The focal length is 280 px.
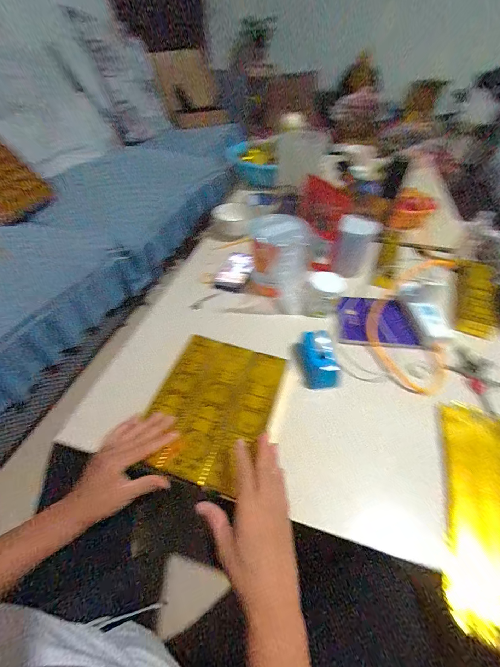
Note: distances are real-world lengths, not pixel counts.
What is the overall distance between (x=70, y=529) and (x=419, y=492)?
49.3 centimetres

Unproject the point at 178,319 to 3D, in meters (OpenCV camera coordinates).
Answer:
(-0.172, -0.034, 0.660)

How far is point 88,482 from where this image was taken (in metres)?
0.367

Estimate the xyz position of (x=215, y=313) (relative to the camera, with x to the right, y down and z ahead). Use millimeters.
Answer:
(-86, -49, 679)

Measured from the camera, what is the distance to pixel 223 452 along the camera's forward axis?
0.418 metres

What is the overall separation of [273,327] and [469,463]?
43.2 centimetres

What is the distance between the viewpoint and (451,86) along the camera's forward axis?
1.683 m

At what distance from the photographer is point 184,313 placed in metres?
0.672

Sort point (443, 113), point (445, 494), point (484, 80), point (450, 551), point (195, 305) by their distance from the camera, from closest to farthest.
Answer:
1. point (450, 551)
2. point (445, 494)
3. point (195, 305)
4. point (484, 80)
5. point (443, 113)

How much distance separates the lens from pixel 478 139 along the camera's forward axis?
6.236 feet

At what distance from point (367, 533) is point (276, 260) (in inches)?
21.34

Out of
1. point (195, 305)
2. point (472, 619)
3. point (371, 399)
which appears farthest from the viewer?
point (195, 305)

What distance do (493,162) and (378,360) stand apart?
2.029 m

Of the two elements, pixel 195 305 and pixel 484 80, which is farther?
pixel 484 80

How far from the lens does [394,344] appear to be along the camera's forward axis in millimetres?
590

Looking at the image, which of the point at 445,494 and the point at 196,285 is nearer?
the point at 445,494

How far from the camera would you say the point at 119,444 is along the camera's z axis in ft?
1.305

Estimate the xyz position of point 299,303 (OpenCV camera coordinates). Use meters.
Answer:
(0.119, -0.073, 0.665)

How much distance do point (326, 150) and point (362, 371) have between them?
1128mm

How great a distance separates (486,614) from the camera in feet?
1.061

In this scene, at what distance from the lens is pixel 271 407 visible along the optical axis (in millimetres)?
475

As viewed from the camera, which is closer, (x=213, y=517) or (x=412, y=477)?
(x=213, y=517)

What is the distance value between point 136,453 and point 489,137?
8.769ft
